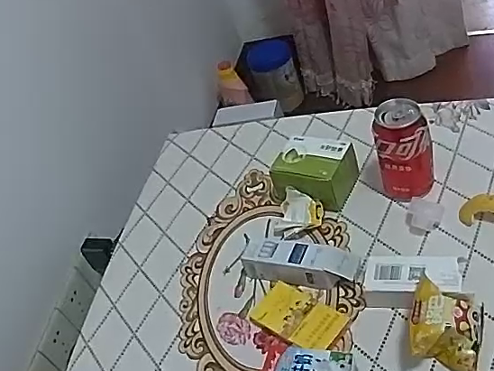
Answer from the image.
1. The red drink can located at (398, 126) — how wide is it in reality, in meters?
Roughly 0.064 meters
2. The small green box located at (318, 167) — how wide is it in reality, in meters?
Roughly 0.099 meters
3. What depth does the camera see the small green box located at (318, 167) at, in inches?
Roughly 26.3 inches
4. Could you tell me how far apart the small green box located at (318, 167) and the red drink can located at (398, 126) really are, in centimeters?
Roughly 11.7 centimeters
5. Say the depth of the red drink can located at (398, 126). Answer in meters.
Roughly 0.594 meters
